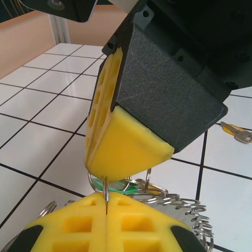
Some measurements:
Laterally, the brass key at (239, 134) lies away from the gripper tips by 20.5 cm right.
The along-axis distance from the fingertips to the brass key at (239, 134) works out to 21.1 cm.
